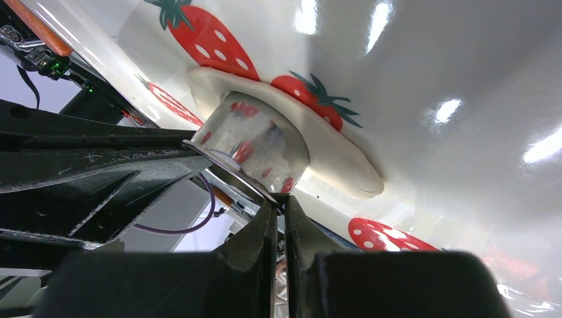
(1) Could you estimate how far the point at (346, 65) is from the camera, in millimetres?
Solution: The depth of the point at (346, 65) is 78 millimetres.
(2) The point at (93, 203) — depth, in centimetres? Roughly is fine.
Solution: The z-distance from the camera to the point at (93, 203) is 14 centimetres.
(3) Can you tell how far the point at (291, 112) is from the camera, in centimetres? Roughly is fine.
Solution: The point at (291, 112) sits 12 centimetres from the camera.
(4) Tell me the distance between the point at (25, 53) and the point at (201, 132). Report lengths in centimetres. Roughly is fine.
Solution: Going straight from the point at (25, 53) to the point at (201, 132) covers 30 centimetres.
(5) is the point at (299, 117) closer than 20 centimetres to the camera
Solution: yes
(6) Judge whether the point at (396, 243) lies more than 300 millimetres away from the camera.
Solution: no
